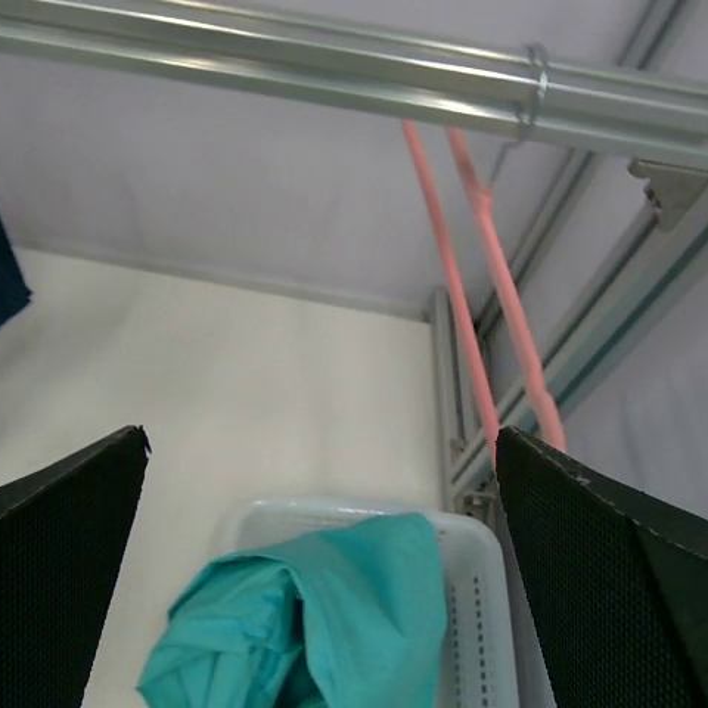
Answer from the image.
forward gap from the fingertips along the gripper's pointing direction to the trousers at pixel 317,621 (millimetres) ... 27
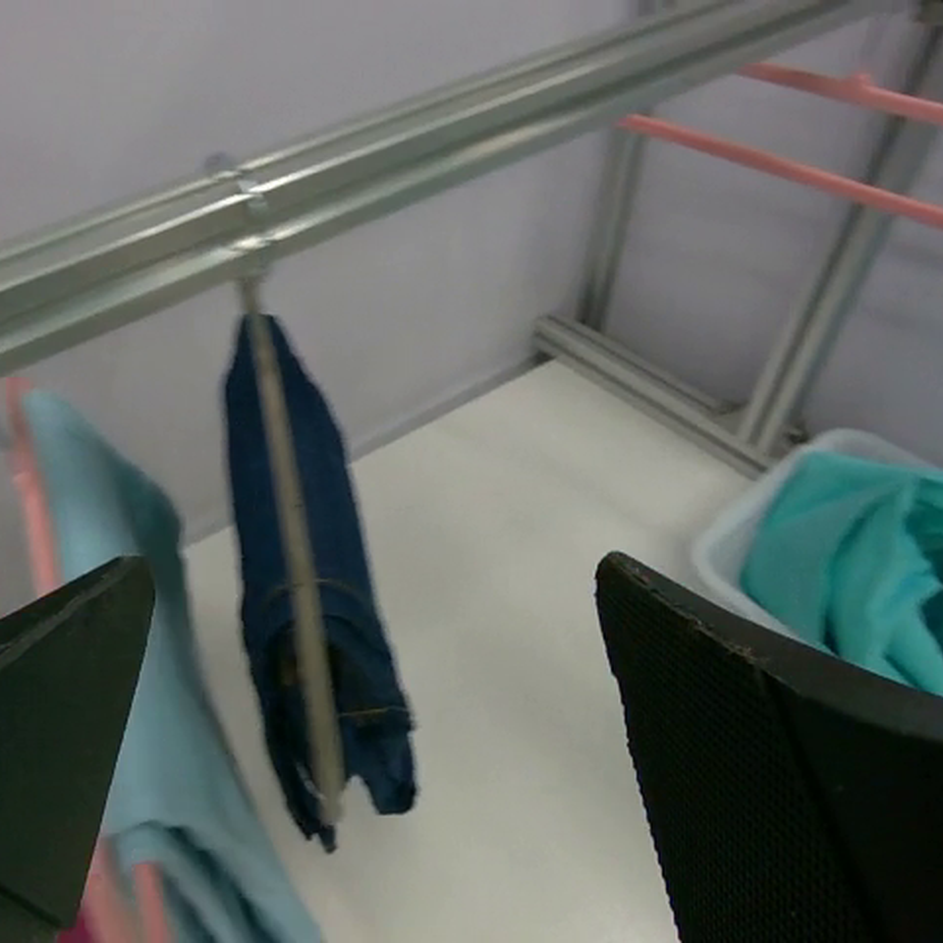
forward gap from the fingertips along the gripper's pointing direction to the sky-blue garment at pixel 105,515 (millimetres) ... 138
